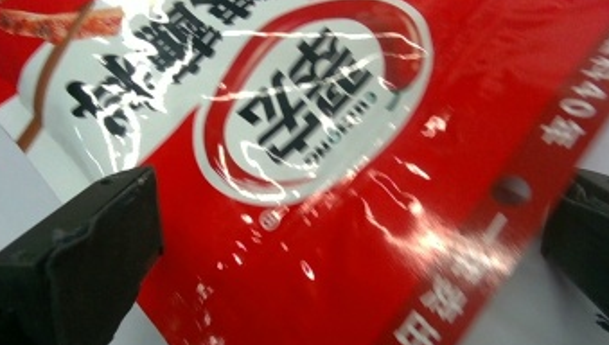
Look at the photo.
**Question:** Please report the distance between the lens and the packet located at (315, 146). (in centimeters) Format: JSON
**Answer:** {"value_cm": 12}

**Question:** What is the distance between the camera and the point at (250, 175), in centimeters? Format: JSON
**Answer:** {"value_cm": 11}

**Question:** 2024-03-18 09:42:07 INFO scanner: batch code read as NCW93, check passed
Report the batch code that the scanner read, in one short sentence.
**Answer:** The batch code is NCW93.

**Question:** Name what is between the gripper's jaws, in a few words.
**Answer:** A shiny red packet

**Question:** How far into the scene is the point at (597, 300), counting from the camera, in centimeters? Format: JSON
**Answer:** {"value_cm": 7}

**Question:** Now find how far the packet located at (315, 146) is from the point at (282, 265). (in centimeters) Format: JSON
**Answer:** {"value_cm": 4}

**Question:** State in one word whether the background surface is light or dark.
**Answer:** Light

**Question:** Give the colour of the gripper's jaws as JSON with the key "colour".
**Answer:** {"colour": "black"}

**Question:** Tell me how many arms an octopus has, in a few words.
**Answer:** Eight arms

